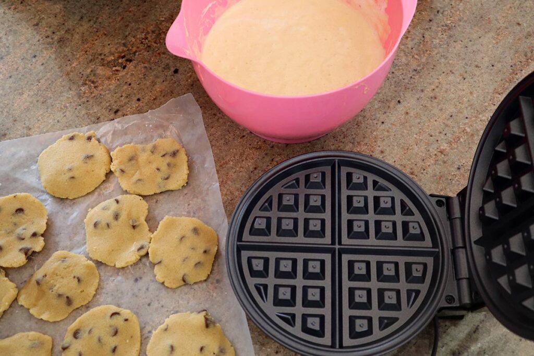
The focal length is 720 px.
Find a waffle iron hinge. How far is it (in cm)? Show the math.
Location: (458, 252)
Endpoints: (450, 197), (462, 310)
Apparent span = √((462 - 450)² + (310 - 197)²) = 114 px
Real span ≈ 10.0 cm
Depth = focal length × real span / apparent span = 720 × 10.0 / 114 = 63.2 cm
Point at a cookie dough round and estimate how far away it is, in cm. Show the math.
Location: (59, 286)
Endpoints: (26, 307), (93, 265)
Apparent span = √((93 - 26)² + (307 - 265)²) = 79 px
Real span ≈ 7.7 cm
Depth = focal length × real span / apparent span = 720 × 7.7 / 79 = 70.2 cm
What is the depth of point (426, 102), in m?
0.810
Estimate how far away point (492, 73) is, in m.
0.821
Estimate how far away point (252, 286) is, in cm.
65.2
